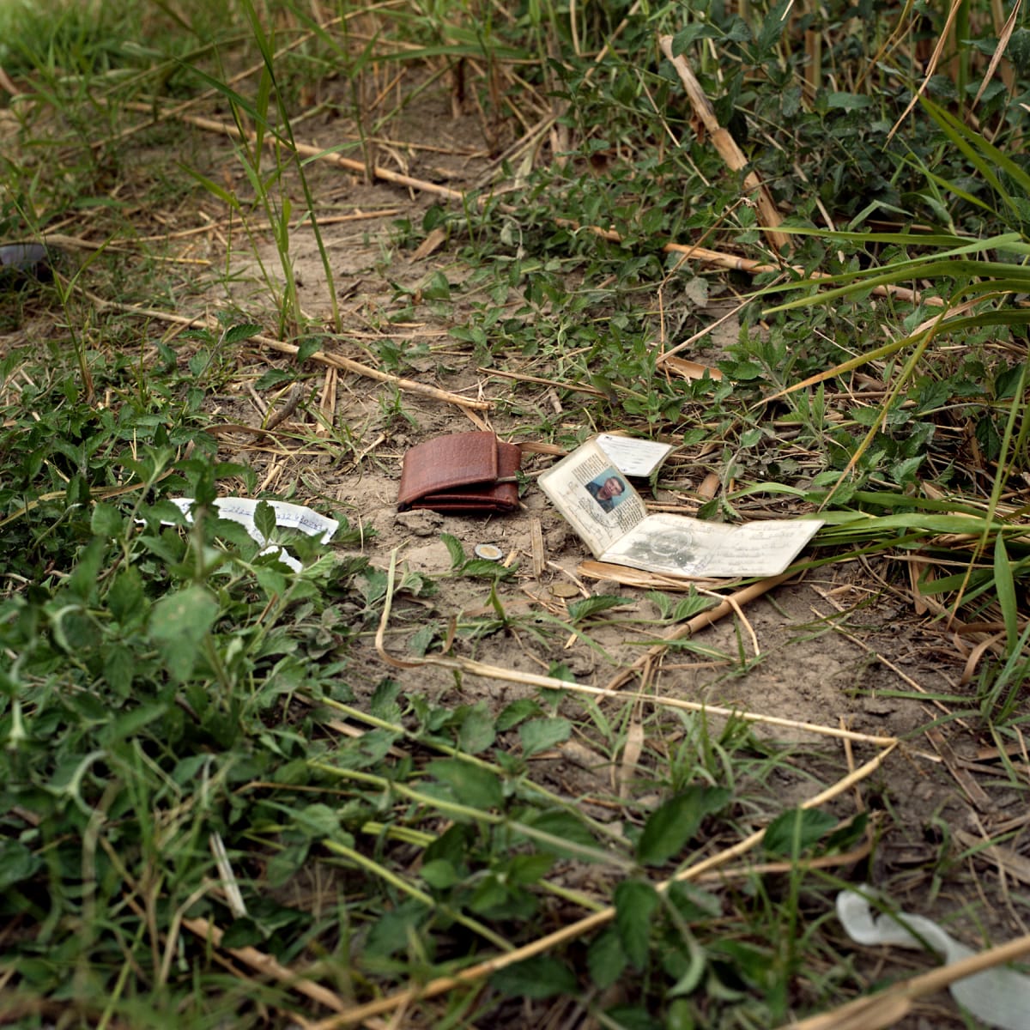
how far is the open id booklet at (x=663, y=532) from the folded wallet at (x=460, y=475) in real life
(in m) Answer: About 0.18 m apart.
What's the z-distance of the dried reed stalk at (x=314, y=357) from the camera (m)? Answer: Estimated at 1.57 m.
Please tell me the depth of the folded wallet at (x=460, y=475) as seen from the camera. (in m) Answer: Close to 1.36 m.
